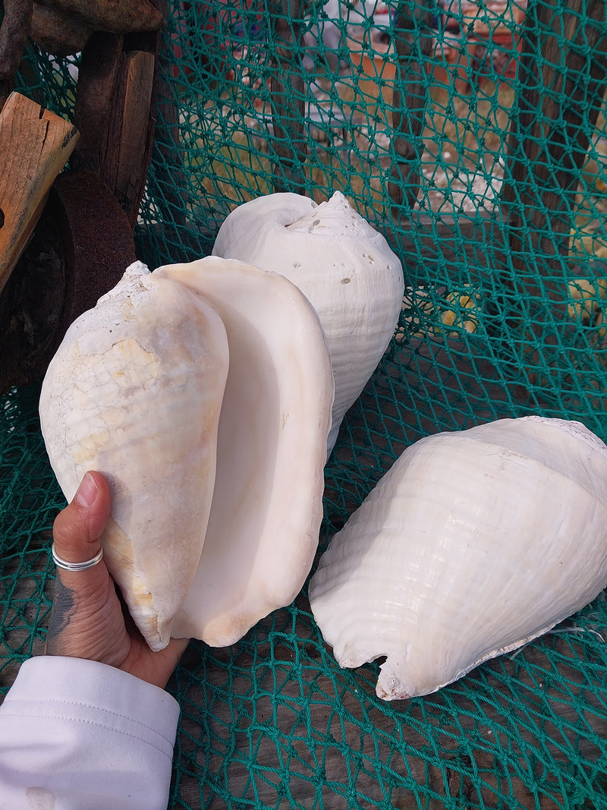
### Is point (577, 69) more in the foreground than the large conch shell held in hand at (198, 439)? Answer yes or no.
No

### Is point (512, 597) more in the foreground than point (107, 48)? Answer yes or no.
Yes

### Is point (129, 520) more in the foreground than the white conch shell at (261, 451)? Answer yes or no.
Yes

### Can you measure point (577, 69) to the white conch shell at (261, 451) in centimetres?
I get 32.0 centimeters.

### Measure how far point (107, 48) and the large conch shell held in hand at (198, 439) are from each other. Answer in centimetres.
Just about 27.1 centimeters.

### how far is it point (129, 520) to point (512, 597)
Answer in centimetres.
Roughly 18.6 centimeters in a straight line.

